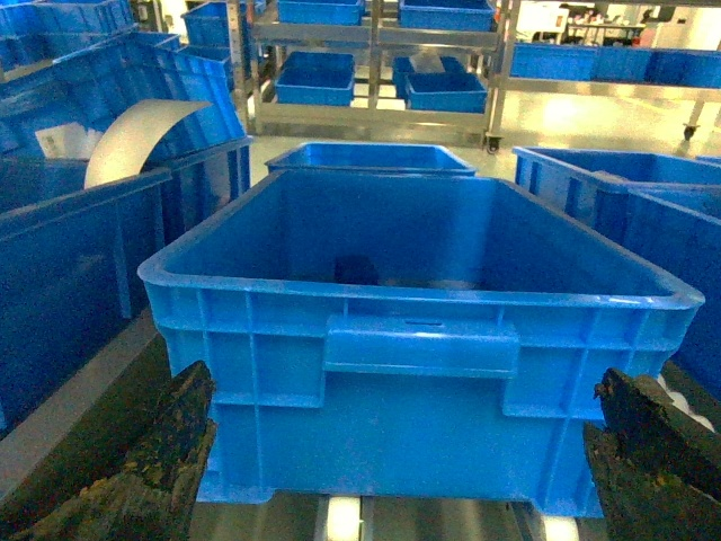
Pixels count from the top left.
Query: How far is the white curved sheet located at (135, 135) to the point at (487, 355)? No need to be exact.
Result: A straight line from the white curved sheet located at (135, 135) to the point at (487, 355) would be 54 cm long.
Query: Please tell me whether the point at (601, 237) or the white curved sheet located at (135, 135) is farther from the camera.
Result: Of the point at (601, 237) and the white curved sheet located at (135, 135), the camera is farther from the white curved sheet located at (135, 135).
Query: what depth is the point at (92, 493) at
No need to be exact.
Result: The camera's distance to the point at (92, 493) comes out to 6 cm.
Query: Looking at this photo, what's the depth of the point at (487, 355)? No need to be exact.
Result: The estimated depth of the point at (487, 355) from the camera is 24 cm.
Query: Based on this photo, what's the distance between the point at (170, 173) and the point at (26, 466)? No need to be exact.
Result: The point at (26, 466) lies at a distance from the point at (170, 173) of about 40 cm.
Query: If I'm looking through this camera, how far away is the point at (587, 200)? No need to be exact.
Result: From where the picture was taken, the point at (587, 200) is about 70 cm away.
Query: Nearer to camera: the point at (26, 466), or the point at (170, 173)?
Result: Checking the point at (26, 466) against the point at (170, 173), the one with less depth is the point at (26, 466).
